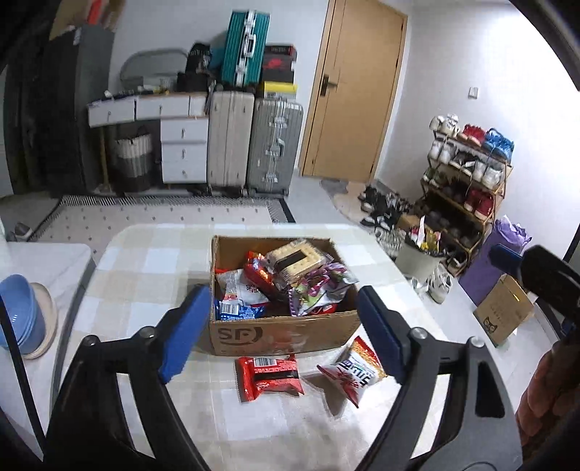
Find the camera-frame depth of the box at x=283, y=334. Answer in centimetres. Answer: 25.3 centimetres
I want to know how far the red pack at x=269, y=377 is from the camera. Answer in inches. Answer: 9.6 inches
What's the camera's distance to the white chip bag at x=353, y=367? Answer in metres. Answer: 0.244 metres
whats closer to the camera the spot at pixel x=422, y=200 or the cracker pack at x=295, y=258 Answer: The cracker pack at x=295, y=258
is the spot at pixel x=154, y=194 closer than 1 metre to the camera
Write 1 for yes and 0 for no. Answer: 0
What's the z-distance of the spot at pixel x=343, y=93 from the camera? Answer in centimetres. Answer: 219.1 centimetres
